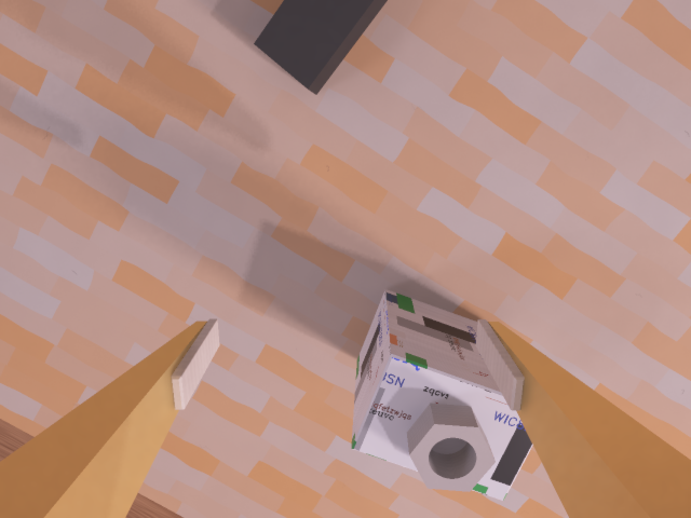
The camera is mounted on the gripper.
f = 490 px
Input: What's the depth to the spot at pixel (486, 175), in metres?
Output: 0.233
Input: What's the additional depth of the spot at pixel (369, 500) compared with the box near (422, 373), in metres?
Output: 0.105
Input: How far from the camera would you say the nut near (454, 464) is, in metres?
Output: 0.178
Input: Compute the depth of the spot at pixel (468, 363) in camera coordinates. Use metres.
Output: 0.193
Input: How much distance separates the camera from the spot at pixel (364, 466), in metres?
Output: 0.276
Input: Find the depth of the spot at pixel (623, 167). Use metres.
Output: 0.229
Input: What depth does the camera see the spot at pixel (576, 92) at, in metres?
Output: 0.222
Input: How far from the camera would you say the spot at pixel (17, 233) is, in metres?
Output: 0.253
